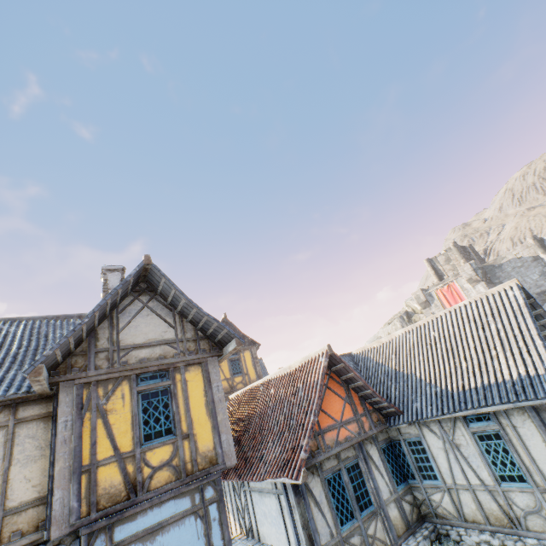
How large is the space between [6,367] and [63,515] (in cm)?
413

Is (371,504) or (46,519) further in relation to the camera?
(371,504)

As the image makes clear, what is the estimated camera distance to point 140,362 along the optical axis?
25.2ft

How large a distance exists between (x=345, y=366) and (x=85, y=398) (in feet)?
24.9

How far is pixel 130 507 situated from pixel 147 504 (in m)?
0.35

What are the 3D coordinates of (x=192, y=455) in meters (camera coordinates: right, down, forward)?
(-2.11, 4.77, 7.15)

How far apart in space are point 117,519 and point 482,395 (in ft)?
31.2

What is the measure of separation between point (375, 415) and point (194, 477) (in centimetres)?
635

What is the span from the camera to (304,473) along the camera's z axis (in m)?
6.82

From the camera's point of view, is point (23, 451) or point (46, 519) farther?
point (23, 451)

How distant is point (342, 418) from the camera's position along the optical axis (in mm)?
9008

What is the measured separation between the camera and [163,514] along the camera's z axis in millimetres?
6273

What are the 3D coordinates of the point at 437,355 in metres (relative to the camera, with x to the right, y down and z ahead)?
(5.86, 2.94, 9.74)

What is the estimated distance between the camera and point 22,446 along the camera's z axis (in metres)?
6.41

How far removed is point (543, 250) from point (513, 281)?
3454 centimetres

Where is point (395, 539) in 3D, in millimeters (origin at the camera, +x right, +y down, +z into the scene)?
(3714, 8087, 8281)

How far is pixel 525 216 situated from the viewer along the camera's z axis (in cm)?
6869

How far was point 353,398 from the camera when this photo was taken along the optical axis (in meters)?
9.68

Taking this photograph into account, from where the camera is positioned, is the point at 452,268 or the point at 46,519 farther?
the point at 452,268

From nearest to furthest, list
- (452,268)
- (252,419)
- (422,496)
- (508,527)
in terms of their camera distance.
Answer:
(508,527) < (422,496) < (252,419) < (452,268)

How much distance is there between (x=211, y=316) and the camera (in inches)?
329

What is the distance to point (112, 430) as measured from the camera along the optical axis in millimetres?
6660

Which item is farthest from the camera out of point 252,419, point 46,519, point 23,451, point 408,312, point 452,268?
point 408,312
